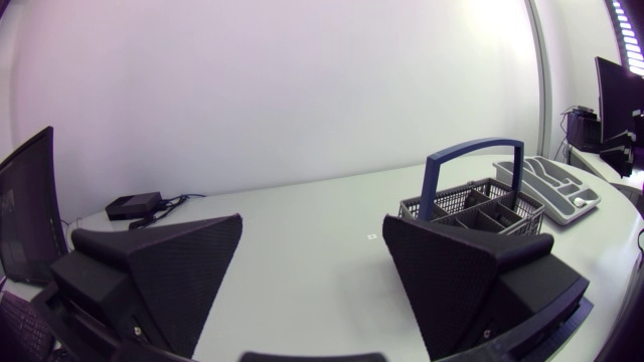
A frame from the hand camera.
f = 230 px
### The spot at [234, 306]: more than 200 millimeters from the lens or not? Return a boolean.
true

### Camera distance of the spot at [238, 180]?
787 millimeters

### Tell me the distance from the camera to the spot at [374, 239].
434 millimeters

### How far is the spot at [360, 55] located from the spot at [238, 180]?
614 millimeters

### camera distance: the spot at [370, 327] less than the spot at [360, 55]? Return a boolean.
true

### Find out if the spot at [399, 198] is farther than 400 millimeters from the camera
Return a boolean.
true

